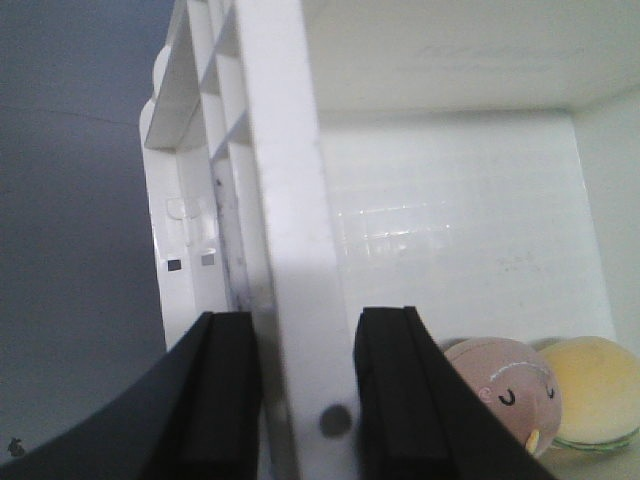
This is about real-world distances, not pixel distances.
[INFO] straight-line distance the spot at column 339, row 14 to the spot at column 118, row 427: 19.3 cm
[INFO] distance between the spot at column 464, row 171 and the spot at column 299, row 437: 34.4 cm
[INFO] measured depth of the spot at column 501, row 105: 40.7 cm
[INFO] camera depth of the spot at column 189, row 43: 17.8 cm
